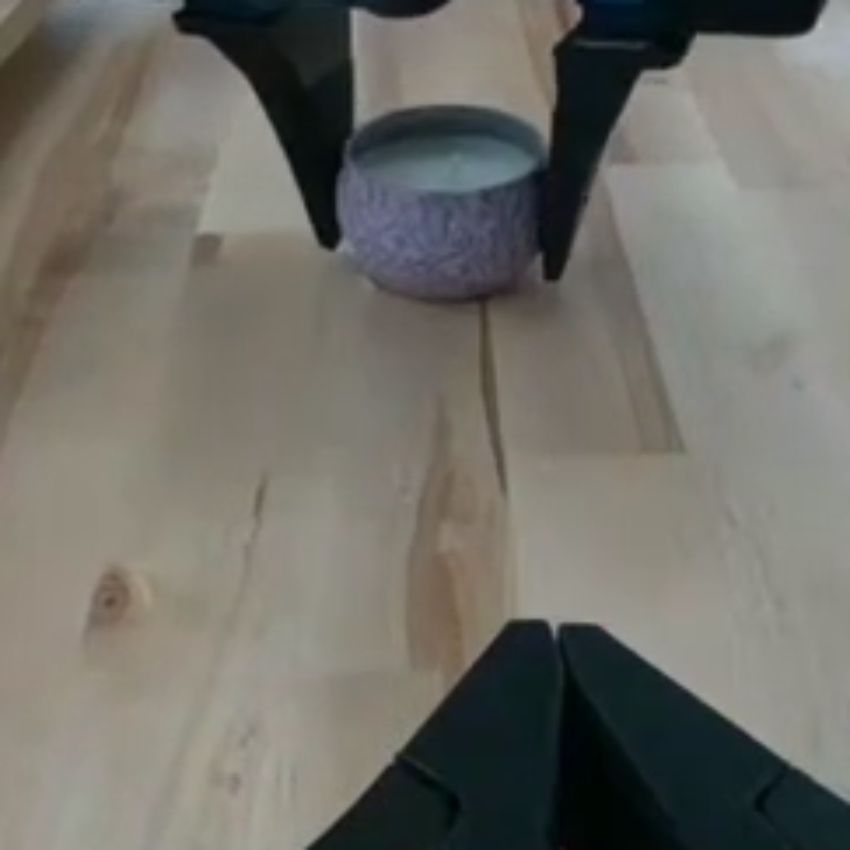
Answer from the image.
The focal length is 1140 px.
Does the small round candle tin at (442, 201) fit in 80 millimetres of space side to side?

Yes.

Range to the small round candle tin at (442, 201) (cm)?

Around 29.8 centimetres.

